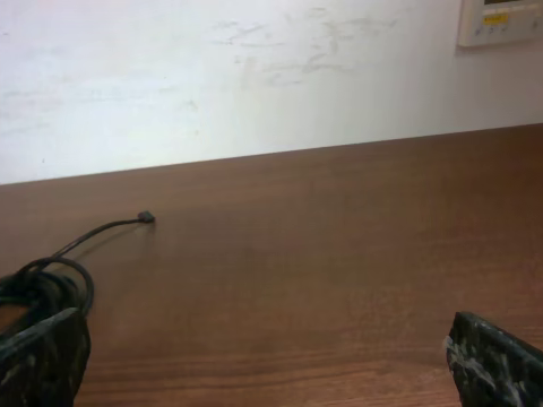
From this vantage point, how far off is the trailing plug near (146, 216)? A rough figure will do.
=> 47 cm
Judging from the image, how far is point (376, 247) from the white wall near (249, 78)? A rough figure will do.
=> 33 cm
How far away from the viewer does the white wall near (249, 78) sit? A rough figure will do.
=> 56 cm
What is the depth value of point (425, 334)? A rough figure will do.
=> 29 cm
